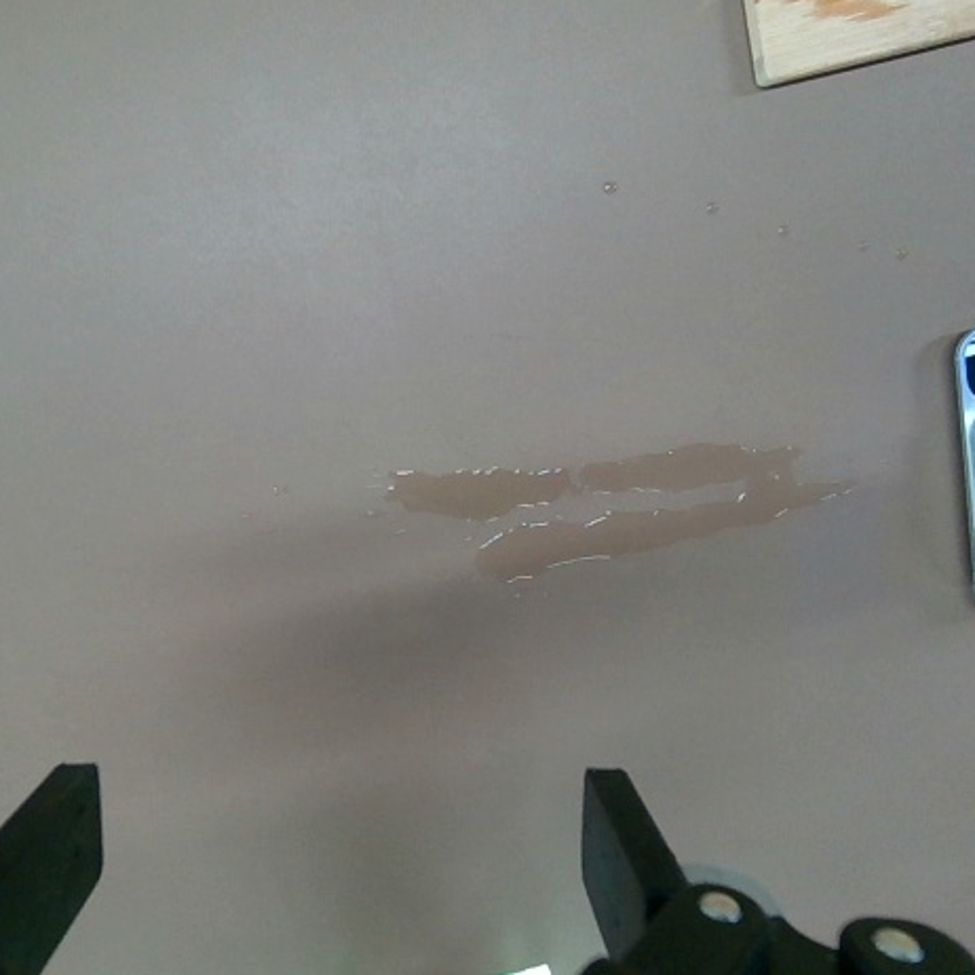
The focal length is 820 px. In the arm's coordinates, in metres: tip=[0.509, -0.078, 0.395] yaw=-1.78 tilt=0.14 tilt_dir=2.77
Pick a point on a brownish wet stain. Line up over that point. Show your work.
Brownish wet stain: at (623, 537)
Spot straight below the gripper: (394, 437)
Error right in the image: about 0.158 m
Error up in the image: about -0.072 m
Image right, in the arm's axes = (cos(yaw), sin(yaw)) = (cos(-1.78), sin(-1.78)) = (-0.208, -0.978)
Image up, in the arm's axes = (-sin(yaw), cos(yaw)) = (0.978, -0.208)
Move = error right * image right + error up * image up = 0.158 * (-0.208, -0.978) + (-0.072) * (0.978, -0.208) = (-0.103, -0.140) m
New position = tip + move = (0.509, -0.078) + (-0.103, -0.140) = (0.406, -0.218) m
Length of the move = sqrt((-0.103)^2 + (-0.140)^2) = 0.174 m
Already lined up (within 0.02 m)? 0.174 >= 0.02, so no
